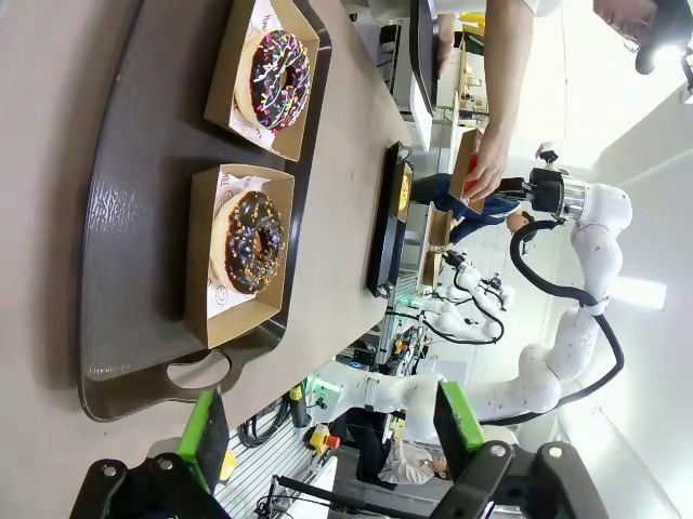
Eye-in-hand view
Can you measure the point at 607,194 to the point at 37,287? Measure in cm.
89
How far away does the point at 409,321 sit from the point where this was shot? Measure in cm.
288
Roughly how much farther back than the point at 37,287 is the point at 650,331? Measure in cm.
213
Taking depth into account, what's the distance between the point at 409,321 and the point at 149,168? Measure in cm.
275
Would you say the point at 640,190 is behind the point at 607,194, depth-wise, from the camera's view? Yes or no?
yes
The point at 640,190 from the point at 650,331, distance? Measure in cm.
132
